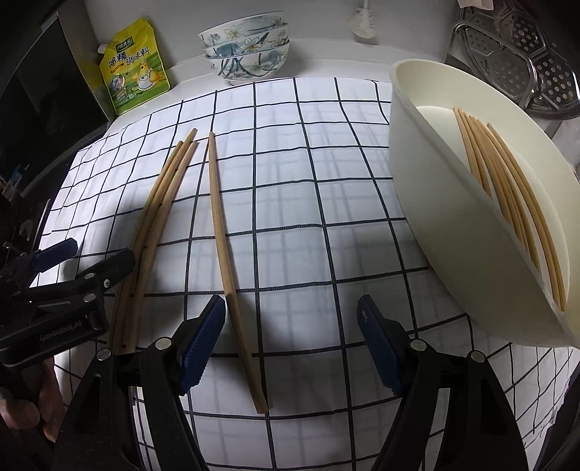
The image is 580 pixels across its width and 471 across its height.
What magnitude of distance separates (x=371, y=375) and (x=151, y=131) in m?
0.326

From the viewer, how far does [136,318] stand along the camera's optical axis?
0.124 metres

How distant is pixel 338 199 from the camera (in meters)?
0.157

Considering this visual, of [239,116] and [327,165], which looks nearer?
[327,165]

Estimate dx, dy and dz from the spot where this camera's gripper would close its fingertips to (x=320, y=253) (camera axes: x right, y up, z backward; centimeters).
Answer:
(1.7, 3.2, -1.1)

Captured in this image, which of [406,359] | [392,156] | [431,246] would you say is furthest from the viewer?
[392,156]

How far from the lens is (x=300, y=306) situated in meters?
0.127

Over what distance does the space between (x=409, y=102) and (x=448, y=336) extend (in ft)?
0.463

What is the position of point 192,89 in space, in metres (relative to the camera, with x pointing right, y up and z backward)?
(-0.161, 0.257, -0.270)

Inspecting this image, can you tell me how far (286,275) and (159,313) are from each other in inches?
3.58

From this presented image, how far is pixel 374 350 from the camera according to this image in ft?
0.284

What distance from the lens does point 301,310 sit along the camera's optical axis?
126mm

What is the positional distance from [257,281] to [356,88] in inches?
9.25

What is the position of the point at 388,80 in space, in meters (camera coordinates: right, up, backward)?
(0.157, 0.270, -0.259)

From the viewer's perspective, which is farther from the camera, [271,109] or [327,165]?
[271,109]

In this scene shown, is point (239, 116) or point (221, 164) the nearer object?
point (221, 164)

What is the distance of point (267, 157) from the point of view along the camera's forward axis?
178 millimetres

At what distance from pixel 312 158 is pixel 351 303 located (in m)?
0.119

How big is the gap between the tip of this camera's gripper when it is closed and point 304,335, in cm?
1.8

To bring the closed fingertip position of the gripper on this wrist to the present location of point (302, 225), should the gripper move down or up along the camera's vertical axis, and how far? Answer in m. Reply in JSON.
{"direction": "up", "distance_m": 0.051}

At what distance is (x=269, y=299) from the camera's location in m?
0.129

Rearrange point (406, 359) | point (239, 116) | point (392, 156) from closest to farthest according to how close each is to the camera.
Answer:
point (406, 359) → point (392, 156) → point (239, 116)

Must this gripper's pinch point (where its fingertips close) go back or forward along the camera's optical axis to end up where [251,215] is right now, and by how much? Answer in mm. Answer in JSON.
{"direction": "forward", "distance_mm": 25}

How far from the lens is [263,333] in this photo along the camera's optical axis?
0.121m

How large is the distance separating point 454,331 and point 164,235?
0.220 meters

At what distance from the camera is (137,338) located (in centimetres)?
11.9

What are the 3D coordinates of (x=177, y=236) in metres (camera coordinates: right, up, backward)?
(-0.085, 0.008, -0.151)
